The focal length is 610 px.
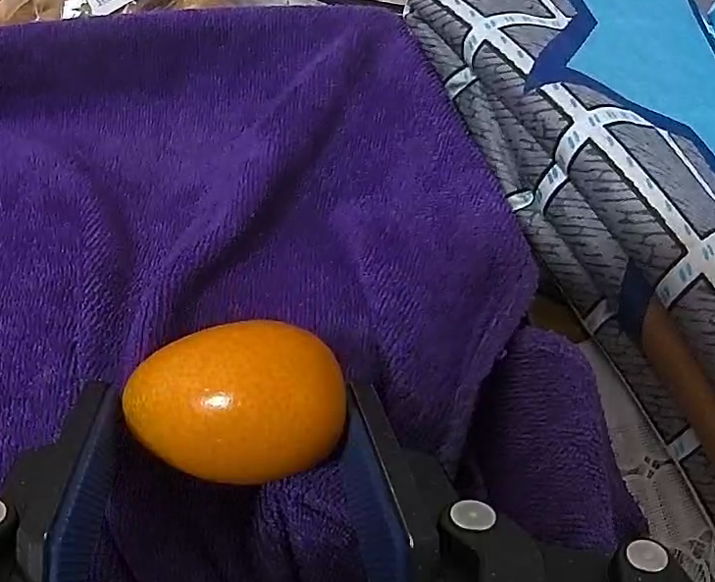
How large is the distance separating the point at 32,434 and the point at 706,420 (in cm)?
15.6

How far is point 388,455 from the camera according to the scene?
0.097 m

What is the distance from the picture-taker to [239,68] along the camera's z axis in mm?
179

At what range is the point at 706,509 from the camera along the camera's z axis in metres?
0.132

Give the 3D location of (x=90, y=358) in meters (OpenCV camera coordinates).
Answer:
(-0.061, 0.017, 0.130)

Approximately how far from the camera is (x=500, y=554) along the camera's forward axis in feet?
0.247

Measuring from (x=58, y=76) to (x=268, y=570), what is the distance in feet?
0.533

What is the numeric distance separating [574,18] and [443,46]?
0.160ft

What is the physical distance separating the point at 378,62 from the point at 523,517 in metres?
0.133

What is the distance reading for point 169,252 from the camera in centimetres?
14.9

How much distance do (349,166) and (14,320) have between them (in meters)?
0.100

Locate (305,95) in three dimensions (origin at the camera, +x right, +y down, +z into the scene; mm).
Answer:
(-14, -56, 169)

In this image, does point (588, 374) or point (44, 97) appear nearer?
point (588, 374)

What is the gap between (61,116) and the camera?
17.7cm

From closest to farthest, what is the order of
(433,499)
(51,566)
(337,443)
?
(51,566) → (433,499) → (337,443)

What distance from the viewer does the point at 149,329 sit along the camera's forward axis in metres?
0.133

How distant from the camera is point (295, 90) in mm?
171

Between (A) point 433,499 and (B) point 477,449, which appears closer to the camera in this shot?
(A) point 433,499

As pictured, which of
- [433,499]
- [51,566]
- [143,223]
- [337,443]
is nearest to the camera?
[51,566]

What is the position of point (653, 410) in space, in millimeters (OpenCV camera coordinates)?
(79, 32, 144)

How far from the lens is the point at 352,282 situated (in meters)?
0.152

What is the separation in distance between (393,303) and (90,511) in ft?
0.279

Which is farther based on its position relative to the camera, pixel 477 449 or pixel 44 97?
pixel 44 97
